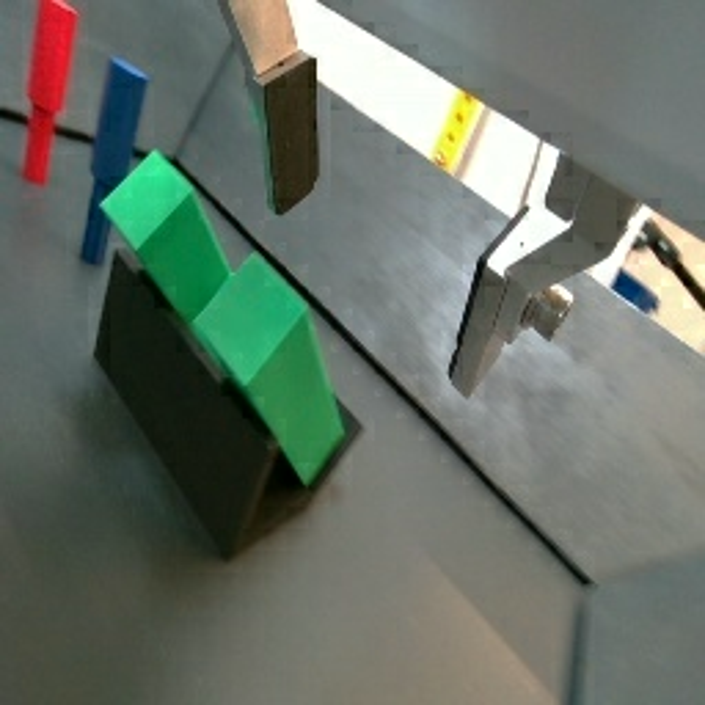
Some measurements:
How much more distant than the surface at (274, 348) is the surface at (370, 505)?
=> 0.114 metres
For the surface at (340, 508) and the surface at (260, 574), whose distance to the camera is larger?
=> the surface at (340, 508)
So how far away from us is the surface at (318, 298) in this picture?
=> 0.438 metres
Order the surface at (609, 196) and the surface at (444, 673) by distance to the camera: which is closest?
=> the surface at (609, 196)
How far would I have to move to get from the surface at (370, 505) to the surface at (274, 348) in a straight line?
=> 0.140 metres
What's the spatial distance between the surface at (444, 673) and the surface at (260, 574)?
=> 0.094 metres
